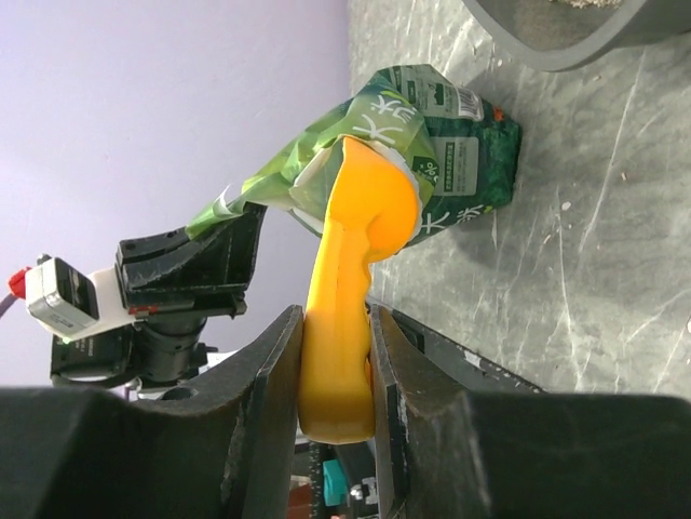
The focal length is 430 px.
| true distance the spot at pixel [207, 230] to the spot at pixel [425, 71] | 216 millimetres |
| viewer distance to the spot at pixel [425, 71] | 338 millimetres |
| how much farther the spot at pixel [391, 277] is than the spot at pixel [507, 49] | 409 millimetres |
| the spot at pixel [172, 261] camera distance | 335 millimetres |
| range the spot at pixel [391, 277] to the spot at pixel [507, 49] | 435 millimetres |
